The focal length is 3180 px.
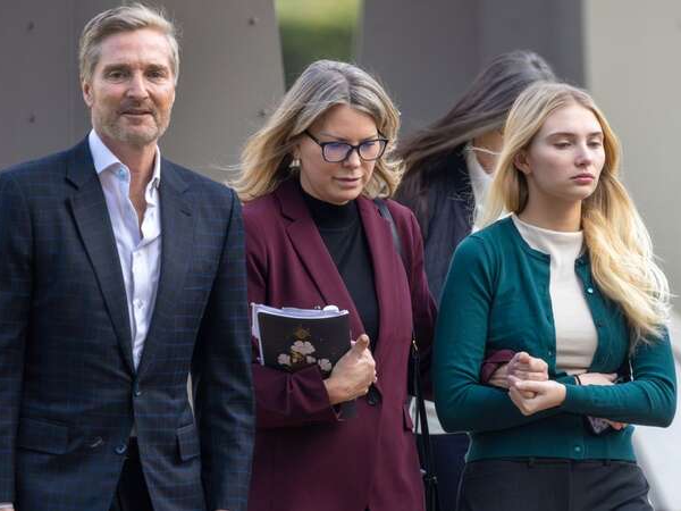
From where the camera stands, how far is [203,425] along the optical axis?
7053mm

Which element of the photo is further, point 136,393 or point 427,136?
point 427,136

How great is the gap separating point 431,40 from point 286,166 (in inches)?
204

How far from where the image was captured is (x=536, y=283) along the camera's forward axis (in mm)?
7519

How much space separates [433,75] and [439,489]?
452cm

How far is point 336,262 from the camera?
7641 millimetres

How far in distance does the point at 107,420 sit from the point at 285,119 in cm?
135

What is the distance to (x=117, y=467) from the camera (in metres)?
6.63

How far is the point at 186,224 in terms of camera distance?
22.6 feet

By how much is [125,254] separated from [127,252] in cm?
1

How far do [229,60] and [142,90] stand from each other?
471 centimetres

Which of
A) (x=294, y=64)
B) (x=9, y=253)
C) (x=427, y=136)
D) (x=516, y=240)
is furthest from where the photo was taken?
(x=294, y=64)

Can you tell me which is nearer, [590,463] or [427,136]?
[590,463]

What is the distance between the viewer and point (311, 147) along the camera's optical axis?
25.1 feet

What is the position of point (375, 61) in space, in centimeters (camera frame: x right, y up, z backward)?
(14, 79, -1297)

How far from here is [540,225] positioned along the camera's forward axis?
7.75 meters

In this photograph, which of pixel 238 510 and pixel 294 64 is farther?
pixel 294 64

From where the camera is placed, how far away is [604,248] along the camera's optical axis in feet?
24.9

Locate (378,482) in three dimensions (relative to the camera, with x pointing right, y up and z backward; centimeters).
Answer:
(9, -53, -741)

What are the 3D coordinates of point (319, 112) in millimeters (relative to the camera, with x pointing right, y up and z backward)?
(-50, 339, -7562)

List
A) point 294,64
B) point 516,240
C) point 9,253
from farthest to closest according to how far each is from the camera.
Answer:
point 294,64, point 516,240, point 9,253

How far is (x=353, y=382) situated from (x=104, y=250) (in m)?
0.83

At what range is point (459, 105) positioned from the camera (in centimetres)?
954
